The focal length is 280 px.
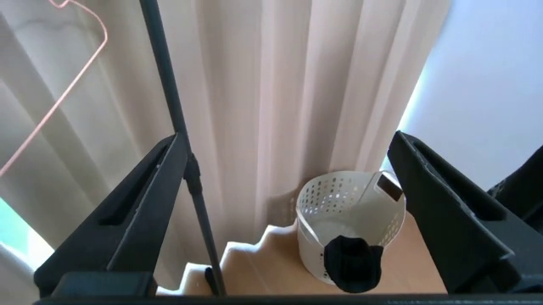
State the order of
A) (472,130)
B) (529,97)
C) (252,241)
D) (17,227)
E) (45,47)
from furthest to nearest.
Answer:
(252,241) → (472,130) → (529,97) → (17,227) → (45,47)

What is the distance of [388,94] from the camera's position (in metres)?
1.132

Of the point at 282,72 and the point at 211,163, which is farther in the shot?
the point at 211,163

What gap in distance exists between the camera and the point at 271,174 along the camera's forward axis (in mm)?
1091

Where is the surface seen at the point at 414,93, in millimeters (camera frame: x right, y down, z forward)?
(634, -254, 1210)

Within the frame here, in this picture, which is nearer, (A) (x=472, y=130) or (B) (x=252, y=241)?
(A) (x=472, y=130)

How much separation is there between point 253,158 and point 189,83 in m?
0.326

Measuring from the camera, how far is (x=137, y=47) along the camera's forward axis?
0.555 metres

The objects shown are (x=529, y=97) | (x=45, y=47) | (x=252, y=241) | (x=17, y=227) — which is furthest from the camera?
(x=252, y=241)

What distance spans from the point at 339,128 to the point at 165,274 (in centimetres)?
86.6

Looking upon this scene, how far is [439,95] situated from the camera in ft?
3.667

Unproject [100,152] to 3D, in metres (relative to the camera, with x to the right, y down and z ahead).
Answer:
(-0.387, 0.002, 0.644)

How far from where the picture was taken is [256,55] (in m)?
0.695

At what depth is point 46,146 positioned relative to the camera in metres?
0.604

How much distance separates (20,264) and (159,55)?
28.84 inches

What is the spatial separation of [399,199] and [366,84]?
0.472m

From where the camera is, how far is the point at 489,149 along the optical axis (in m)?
1.020

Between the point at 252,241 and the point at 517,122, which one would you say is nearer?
the point at 517,122

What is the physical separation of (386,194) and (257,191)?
54.3 cm

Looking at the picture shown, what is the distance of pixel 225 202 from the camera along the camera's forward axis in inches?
42.59

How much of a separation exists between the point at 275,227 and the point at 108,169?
0.876 metres

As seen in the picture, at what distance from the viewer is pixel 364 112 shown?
1123mm

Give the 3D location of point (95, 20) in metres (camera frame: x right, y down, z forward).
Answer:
(-0.315, -0.239, 0.507)
